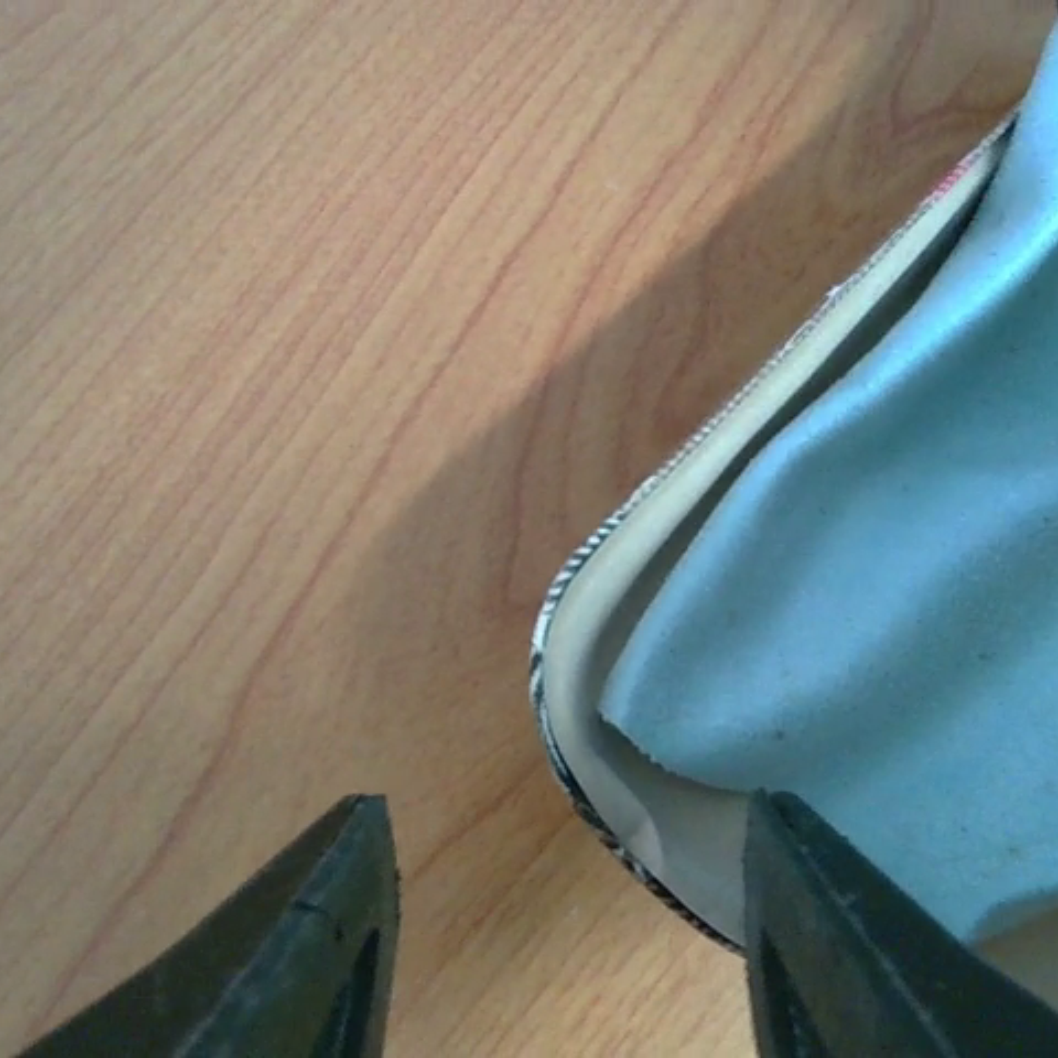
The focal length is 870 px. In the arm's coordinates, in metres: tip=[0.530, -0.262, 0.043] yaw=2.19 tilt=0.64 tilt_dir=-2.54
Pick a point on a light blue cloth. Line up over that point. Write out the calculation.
Light blue cloth: pixel (968, 616)
Where the gripper would land: (566, 817)
Offset right in the image ≈ 0.053 m
Offset up in the image ≈ 0.026 m
Image right, in the arm's axes = (cos(yaw), sin(yaw)) = (cos(2.19), sin(2.19)) = (-0.580, 0.814)
Image up, in the arm's axes = (-sin(yaw), cos(yaw)) = (-0.814, -0.580)
Move = offset right · image right + offset up · image up = 0.053 · (-0.580, 0.814) + 0.026 · (-0.814, -0.580) = (-0.052, 0.028) m
New position = tip + move = (0.530, -0.262) + (-0.052, 0.028) = (0.478, -0.234) m
Distance to move = √((-0.052)² + 0.028²) = 0.059 m
Already lined up (within 0.02 m)? 0.059 ≥ 0.02, so no
